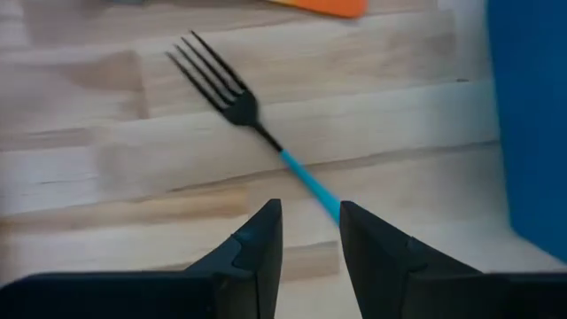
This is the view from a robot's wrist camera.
Suppose the image is mirrored top-to-bottom; is the teal handle at (330, 200) then positioned higher in it than the teal-handled fork at (219, 84)?
Answer:
yes
After mirroring the image horizontally, which of the two has the larger x coordinate, the teal handle at (330, 200) or the teal-handled fork at (219, 84)?
Answer:
the teal-handled fork
If a line-scan sensor read this frame column by column starting from the left edge, which would it capture first, the teal-handled fork at (219, 84) or the teal handle at (330, 200)?
Answer:
the teal-handled fork
